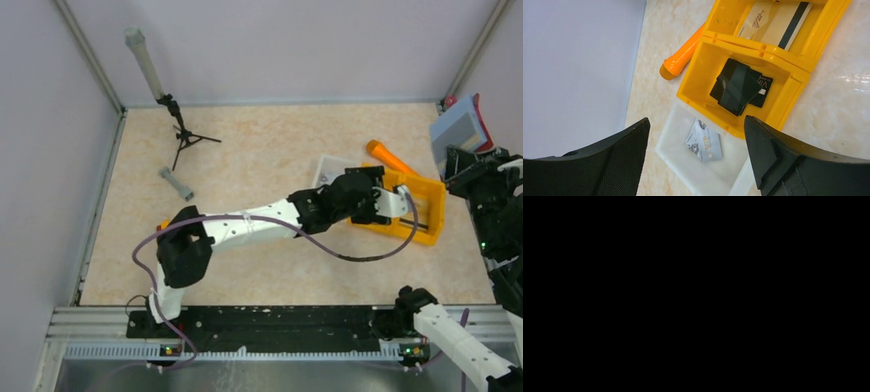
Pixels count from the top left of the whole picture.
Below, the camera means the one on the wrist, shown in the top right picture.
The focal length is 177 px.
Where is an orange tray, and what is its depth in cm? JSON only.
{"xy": [691, 78], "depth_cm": 32.8}
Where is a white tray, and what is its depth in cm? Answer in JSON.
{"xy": [675, 151], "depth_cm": 36.1}
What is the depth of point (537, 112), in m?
0.45
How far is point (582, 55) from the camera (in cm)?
50.2
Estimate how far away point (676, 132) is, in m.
0.36
